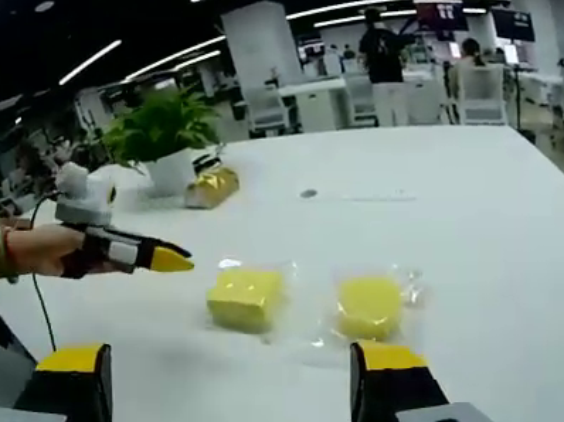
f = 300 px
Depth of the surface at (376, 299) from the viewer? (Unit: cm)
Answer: roughly 32.1 cm
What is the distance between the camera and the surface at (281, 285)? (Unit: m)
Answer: roughly 0.395 m
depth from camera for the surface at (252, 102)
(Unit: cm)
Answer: roughly 356.3 cm
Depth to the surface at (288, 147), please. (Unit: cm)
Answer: roughly 111.8 cm
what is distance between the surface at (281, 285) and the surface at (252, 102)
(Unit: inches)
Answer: roughly 137.9 in
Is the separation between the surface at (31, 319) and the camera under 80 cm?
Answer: yes
